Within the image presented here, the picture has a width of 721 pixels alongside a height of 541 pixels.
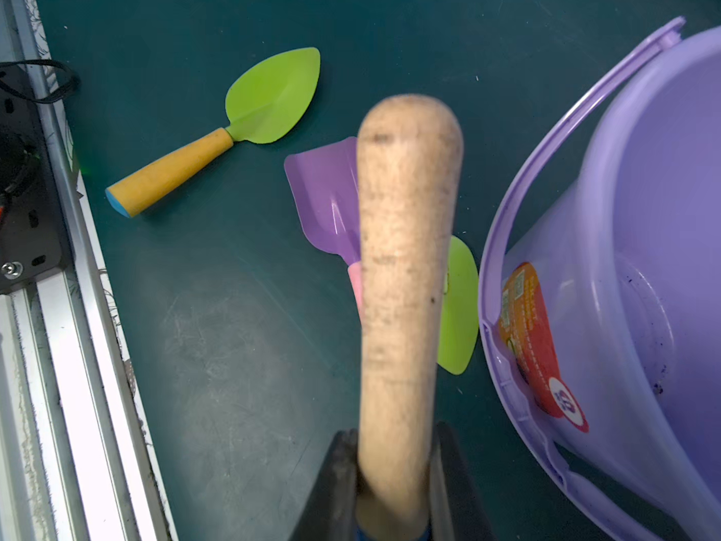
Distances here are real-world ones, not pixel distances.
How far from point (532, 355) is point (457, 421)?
4.57 inches

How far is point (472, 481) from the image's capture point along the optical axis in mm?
74

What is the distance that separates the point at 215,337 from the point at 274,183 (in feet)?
0.429

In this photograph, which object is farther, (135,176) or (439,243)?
(135,176)

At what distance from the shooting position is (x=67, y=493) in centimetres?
25.0

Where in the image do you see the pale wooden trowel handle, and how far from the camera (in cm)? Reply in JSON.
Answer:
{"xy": [404, 288], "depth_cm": 6.5}

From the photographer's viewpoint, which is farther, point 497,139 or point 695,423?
point 497,139

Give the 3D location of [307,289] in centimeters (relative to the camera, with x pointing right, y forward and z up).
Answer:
(-4.2, 28.3, -1.4)

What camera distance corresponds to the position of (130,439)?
25.7 centimetres

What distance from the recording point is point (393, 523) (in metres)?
0.075

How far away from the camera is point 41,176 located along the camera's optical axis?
293mm

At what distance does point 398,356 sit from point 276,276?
0.231m

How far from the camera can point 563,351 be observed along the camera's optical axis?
13.8 centimetres

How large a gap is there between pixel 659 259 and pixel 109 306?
0.439 metres

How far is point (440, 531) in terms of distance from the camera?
0.212ft

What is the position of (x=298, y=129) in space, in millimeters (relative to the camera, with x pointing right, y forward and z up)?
(-57, 318, 123)

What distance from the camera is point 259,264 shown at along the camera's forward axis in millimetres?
288

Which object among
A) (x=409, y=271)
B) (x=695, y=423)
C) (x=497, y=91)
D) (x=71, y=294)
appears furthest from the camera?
(x=497, y=91)
